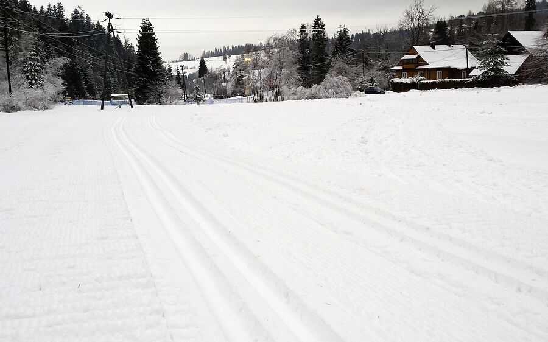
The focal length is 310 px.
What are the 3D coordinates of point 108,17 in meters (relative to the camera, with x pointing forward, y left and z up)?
(32.50, 17.48, 16.25)

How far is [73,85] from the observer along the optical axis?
67.3 metres

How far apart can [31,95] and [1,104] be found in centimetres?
347

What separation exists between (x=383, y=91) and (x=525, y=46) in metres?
20.6

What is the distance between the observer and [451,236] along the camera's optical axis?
3.89 meters

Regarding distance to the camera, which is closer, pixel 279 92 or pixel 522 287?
pixel 522 287

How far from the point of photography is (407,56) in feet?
200

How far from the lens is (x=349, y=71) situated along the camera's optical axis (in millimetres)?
55781

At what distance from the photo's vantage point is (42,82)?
41531 millimetres

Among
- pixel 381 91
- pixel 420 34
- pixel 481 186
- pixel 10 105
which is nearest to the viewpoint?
pixel 481 186

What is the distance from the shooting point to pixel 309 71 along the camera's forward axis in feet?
197

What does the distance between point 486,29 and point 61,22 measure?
9933 centimetres

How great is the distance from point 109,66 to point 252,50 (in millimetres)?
47829

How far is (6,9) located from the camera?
119 ft

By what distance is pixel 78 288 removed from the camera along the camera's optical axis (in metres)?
3.08

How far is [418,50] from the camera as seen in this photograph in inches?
2363

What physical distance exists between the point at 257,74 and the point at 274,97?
227 inches

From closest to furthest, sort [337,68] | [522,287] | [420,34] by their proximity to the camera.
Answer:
[522,287] < [337,68] < [420,34]

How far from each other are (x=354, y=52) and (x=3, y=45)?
207 feet

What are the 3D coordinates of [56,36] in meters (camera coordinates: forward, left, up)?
(64.50, 45.54, 28.17)

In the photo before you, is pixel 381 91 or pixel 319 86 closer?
pixel 319 86

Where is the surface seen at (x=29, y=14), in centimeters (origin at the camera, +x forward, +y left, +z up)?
(5066, 4028, 2573)

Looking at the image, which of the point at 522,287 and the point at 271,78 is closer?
the point at 522,287
